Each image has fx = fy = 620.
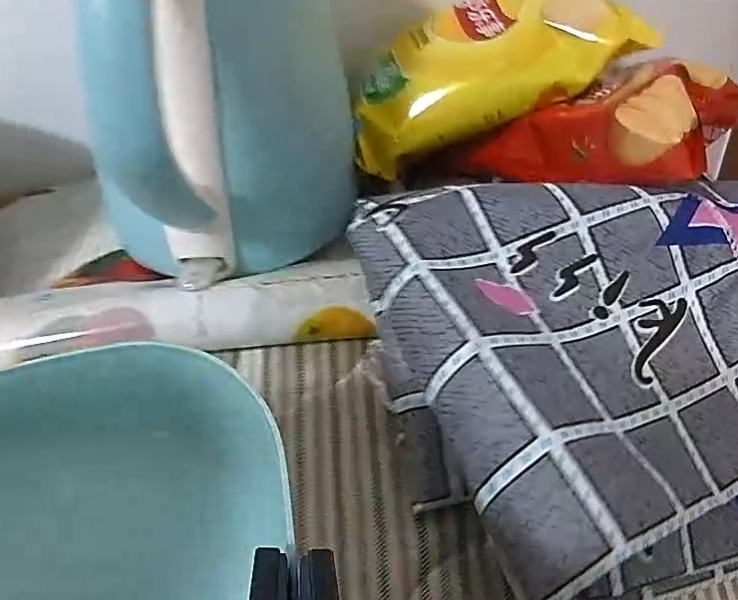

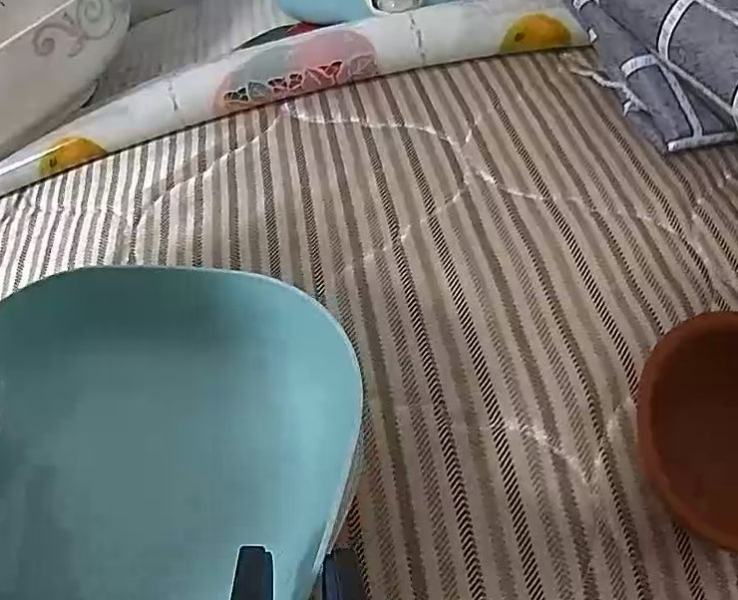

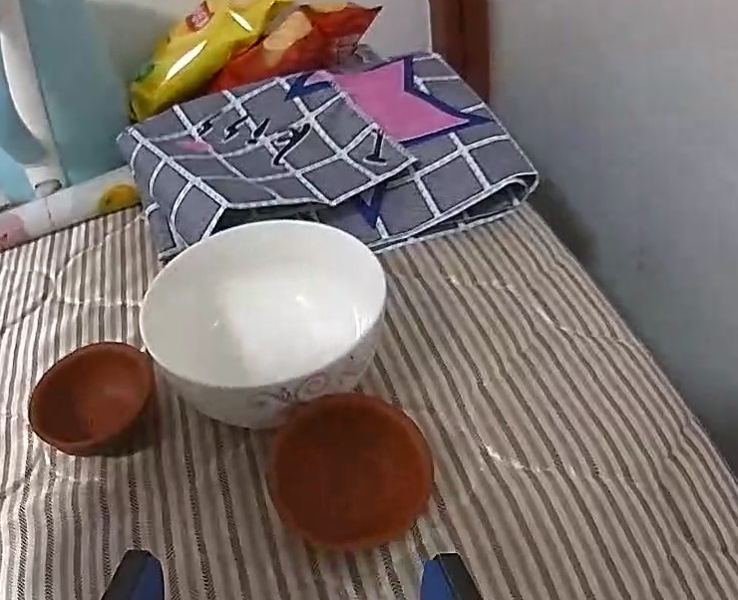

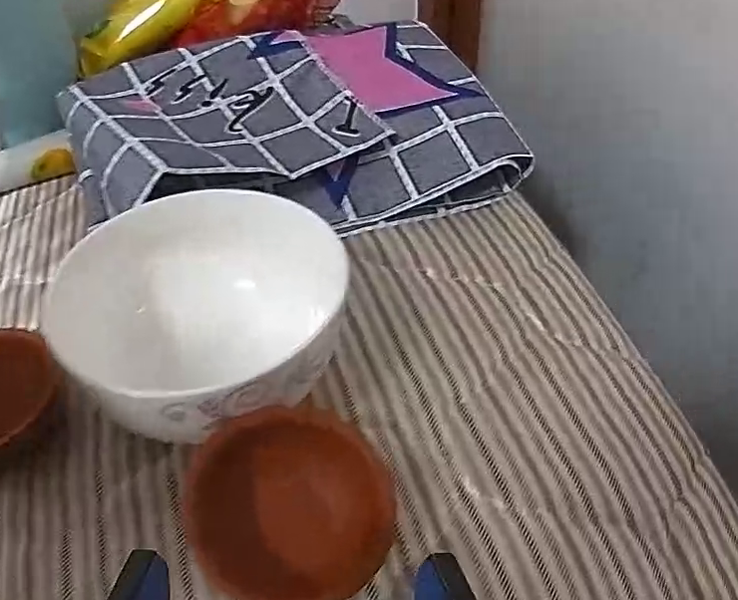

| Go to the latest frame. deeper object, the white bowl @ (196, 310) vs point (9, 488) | the white bowl @ (196, 310) |
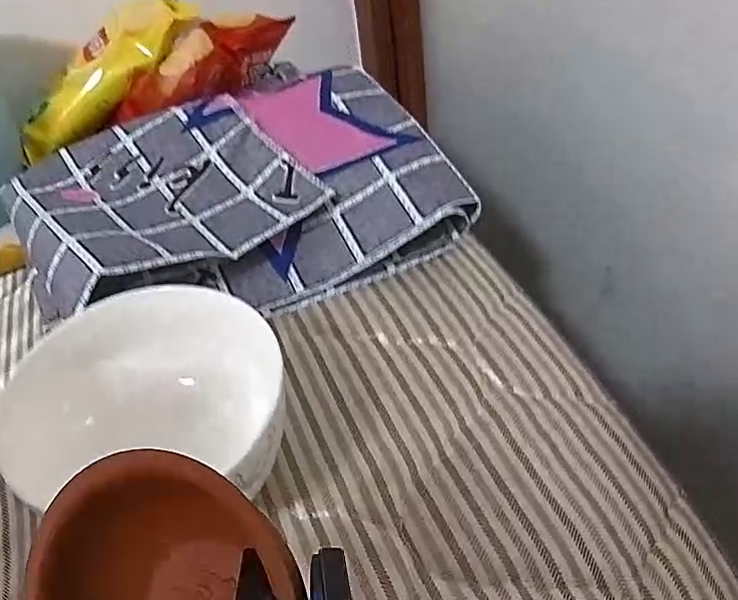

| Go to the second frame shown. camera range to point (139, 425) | 17.6 centimetres |
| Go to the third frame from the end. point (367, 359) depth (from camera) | 28.4 centimetres |
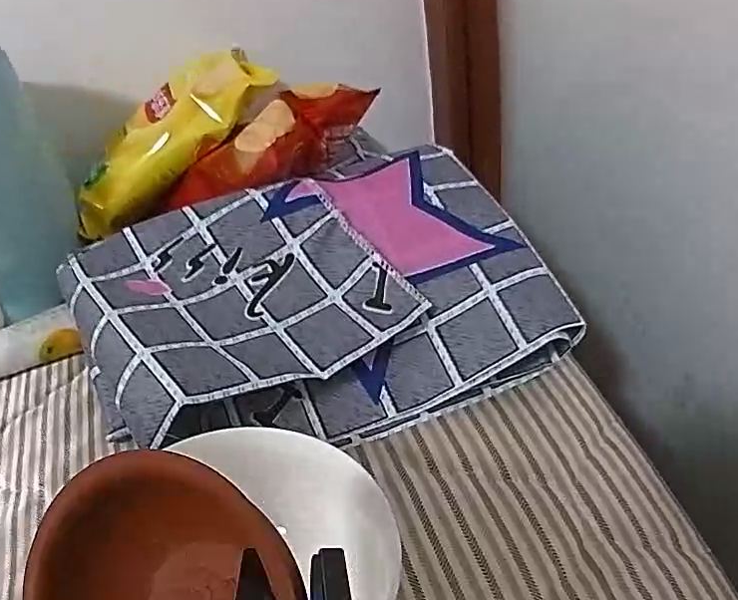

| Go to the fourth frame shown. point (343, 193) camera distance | 36.1 centimetres |
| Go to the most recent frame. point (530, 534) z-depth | 26.2 centimetres |
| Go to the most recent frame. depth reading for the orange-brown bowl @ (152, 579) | 11.8 centimetres |
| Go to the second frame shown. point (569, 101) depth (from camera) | 27.5 centimetres |
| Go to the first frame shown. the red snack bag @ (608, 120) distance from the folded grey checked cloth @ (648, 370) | 12.4 centimetres |
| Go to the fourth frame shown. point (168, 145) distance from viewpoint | 31.0 centimetres |
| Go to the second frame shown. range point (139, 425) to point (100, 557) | 4.3 centimetres |
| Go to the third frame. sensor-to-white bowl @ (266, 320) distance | 33.7 centimetres |
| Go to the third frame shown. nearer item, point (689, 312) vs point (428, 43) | point (689, 312) |
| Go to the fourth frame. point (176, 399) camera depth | 18.8 centimetres |
